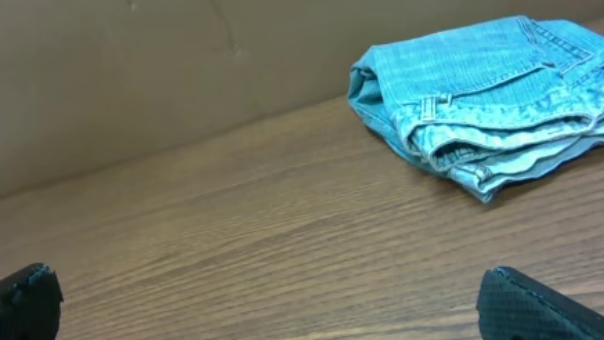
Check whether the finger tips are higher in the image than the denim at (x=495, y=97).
No.
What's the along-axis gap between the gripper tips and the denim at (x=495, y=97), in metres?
0.32 metres.
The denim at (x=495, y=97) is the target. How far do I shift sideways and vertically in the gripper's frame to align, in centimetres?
The gripper should go 21 centimetres to the right and 8 centimetres down.
